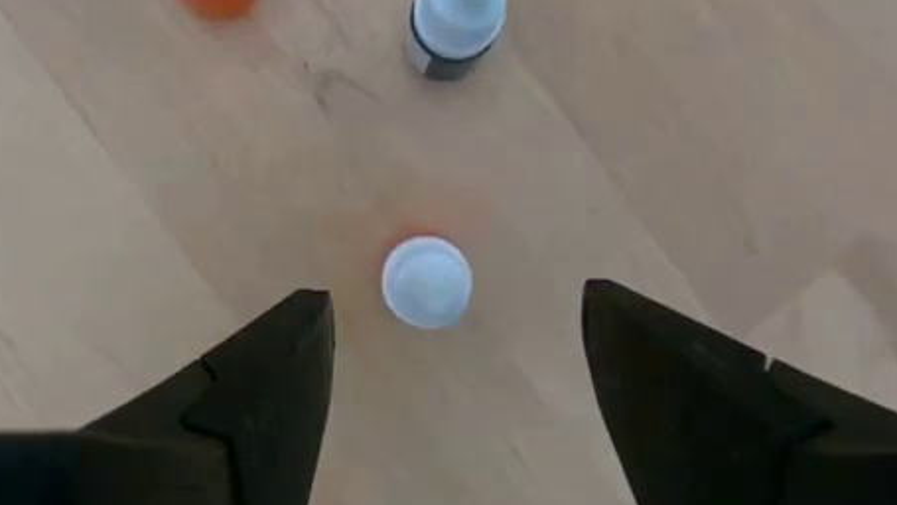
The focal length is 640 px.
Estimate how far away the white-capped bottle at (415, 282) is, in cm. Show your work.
Physical size: about 1.6 cm
Edges: (381, 282), (472, 282)
Size in the image = 472 - 381 = 91 px
Depth = focal length * physical size / size in the image = 640 * 1.6 / 91 = 11.3 cm
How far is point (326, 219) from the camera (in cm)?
14.9
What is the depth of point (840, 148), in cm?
15.3
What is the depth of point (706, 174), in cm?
15.3
